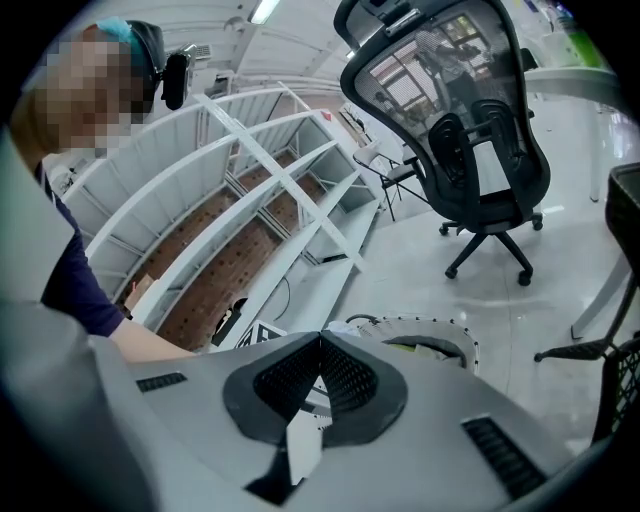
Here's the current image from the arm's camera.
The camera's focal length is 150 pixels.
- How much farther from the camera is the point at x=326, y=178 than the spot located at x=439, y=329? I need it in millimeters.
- Looks like 1606 millimetres.
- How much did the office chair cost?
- Can't tell from the photo.
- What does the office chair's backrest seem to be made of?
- Black mesh.
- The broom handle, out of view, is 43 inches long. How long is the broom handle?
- The broom handle is 43 inches long.
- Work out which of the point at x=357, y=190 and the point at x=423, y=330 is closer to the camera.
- That would be the point at x=423, y=330.
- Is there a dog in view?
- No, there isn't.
